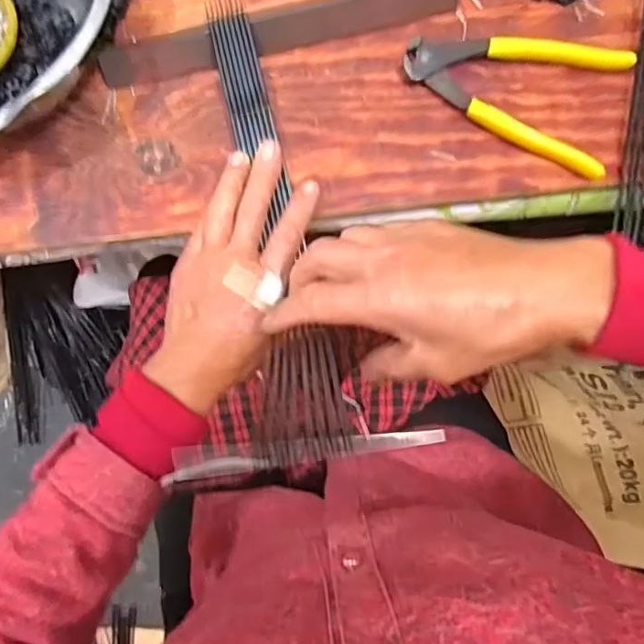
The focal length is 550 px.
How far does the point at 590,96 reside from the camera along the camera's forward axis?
427mm

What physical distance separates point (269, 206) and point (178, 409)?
0.502ft

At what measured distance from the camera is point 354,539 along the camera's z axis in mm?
317

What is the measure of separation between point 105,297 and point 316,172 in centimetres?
75.9

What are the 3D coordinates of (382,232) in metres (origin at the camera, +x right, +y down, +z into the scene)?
(0.034, -0.053, 0.327)

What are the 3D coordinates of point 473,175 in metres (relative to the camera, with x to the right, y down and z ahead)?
(0.110, -0.109, 0.415)

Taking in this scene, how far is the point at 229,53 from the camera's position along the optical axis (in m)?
0.390

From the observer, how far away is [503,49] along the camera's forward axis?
41.2cm

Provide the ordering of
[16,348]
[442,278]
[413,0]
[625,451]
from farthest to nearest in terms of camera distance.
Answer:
[16,348], [625,451], [413,0], [442,278]

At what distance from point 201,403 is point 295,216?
0.145 m

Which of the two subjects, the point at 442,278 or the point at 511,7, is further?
the point at 511,7

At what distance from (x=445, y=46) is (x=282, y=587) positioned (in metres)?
0.382

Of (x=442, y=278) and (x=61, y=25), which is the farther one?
(x=61, y=25)

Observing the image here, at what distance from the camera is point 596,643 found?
199 millimetres

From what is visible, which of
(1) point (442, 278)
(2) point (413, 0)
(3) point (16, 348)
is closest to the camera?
(1) point (442, 278)

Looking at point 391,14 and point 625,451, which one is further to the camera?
point 625,451

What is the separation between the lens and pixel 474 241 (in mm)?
293

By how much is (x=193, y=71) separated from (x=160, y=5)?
0.202ft

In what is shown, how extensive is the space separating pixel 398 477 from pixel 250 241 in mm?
239

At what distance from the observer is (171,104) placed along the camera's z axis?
403mm

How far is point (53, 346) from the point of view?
1081 millimetres

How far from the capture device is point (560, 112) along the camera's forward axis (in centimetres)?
42.5

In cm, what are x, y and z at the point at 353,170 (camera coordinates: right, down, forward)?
(2.2, -11.2, 40.8)
